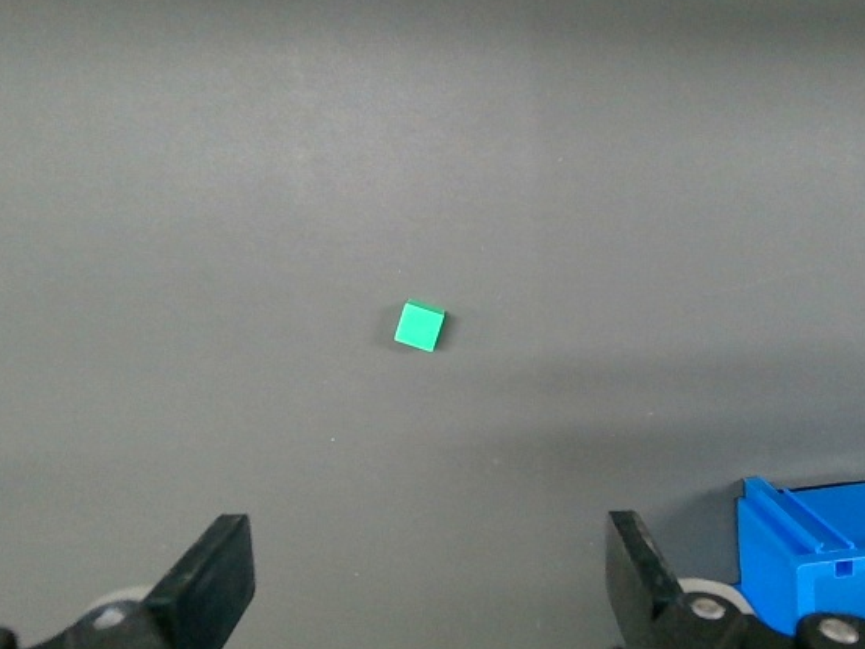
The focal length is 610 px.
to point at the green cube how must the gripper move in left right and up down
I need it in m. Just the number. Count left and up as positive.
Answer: [+0.034, +0.030]
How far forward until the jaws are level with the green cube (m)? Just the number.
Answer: 0.398
